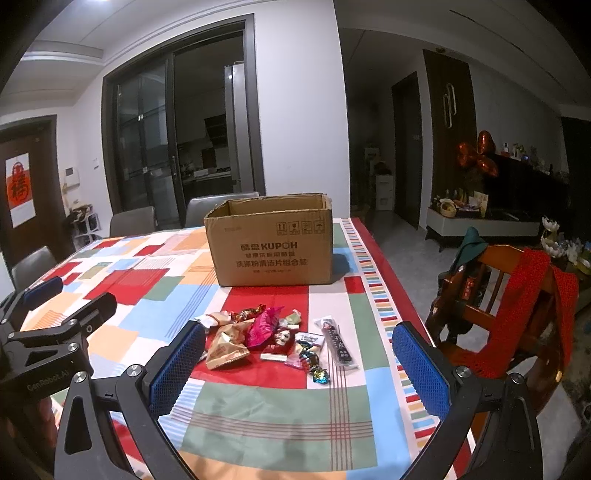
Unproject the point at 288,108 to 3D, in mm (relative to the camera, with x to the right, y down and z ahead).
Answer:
(-70, -977, 1304)

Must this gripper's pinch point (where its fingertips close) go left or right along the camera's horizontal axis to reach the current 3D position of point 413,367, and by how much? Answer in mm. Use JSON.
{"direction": "right", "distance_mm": 49}

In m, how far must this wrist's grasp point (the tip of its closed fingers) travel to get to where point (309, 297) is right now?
0.284

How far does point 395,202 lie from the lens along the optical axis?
3423 millimetres

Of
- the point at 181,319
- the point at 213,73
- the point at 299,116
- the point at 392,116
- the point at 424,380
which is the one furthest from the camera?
the point at 392,116

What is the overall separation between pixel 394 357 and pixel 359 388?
6.8 cm

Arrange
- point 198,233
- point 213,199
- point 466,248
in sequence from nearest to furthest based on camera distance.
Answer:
point 466,248
point 198,233
point 213,199

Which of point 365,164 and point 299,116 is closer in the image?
point 299,116

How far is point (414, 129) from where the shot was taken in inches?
92.98

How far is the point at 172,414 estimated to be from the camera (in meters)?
0.191

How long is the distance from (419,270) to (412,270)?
6.3 cm

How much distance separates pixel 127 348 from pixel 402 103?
371.3 cm

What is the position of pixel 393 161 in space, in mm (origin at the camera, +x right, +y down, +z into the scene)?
(1535, -1510, 3278)

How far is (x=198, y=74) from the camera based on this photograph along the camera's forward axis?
2.297 m

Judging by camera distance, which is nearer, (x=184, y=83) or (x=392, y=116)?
(x=184, y=83)

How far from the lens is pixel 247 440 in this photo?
6.87 inches

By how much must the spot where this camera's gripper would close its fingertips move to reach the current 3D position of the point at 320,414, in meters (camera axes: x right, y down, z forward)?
(0.022, 0.138, 0.075)

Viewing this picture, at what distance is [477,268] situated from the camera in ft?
1.456

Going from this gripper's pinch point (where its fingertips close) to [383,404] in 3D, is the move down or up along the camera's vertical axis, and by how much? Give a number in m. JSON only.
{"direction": "down", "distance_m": 0.133}

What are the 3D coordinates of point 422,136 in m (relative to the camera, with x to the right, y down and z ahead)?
(1.485, -1.413, 2.178)

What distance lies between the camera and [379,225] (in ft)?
9.634

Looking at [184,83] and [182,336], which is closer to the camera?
[182,336]

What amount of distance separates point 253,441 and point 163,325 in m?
0.269

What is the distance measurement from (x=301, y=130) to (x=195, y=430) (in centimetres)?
158.0

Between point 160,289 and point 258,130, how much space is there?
1.309 metres

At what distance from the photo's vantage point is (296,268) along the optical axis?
0.427 metres

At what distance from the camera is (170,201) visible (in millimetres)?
1724
